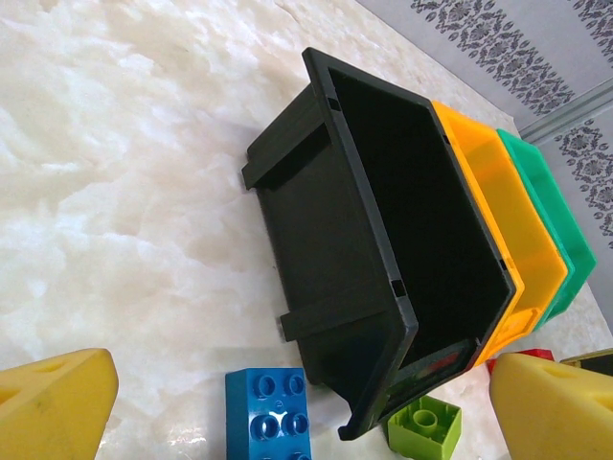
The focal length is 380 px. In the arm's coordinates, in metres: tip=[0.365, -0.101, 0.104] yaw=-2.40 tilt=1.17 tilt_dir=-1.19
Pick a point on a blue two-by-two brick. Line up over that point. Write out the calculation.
Blue two-by-two brick: pixel (268, 417)
Spot straight below the gripper: (163, 410)
Offset right in the image ≈ 0.038 m
Offset up in the image ≈ 0.000 m
Image right, in the arm's axes = (cos(yaw), sin(yaw)) = (cos(-2.40), sin(-2.40)) = (-0.737, -0.675)
Image up, in the arm's axes = (-sin(yaw), cos(yaw)) = (0.675, -0.737)
Move = offset right × image right + offset up × image up = 0.038 × (-0.737, -0.675) + 0.000 × (0.675, -0.737) = (-0.028, -0.026) m
New position = tip + move = (0.365, -0.101) + (-0.028, -0.026) = (0.337, -0.127) m
Distance to move = √((-0.028)² + (-0.026)²) = 0.038 m
Lined up to begin with (within 0.02 m)? 0.038 ≥ 0.02, so no
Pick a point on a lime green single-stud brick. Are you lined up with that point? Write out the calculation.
Lime green single-stud brick: pixel (426, 422)
Spot straight below the gripper: (163, 410)
Offset right in the image ≈ 0.146 m
Offset up in the image ≈ 0.005 m (measured in the arm's xy plane; from this camera angle, the point appears below the landing spot)
Image right, in the arm's axes = (cos(yaw), sin(yaw)) = (cos(-2.40), sin(-2.40)) = (-0.737, -0.675)
Image up, in the arm's axes = (-sin(yaw), cos(yaw)) = (0.675, -0.737)
Move = offset right × image right + offset up × image up = 0.146 × (-0.737, -0.675) + 0.005 × (0.675, -0.737) = (-0.104, -0.102) m
New position = tip + move = (0.365, -0.101) + (-0.104, -0.102) = (0.261, -0.203) m
Distance to move = √((-0.104)² + (-0.102)²) = 0.146 m
Lined up (within 0.02 m)? 0.146 ≥ 0.02, so no
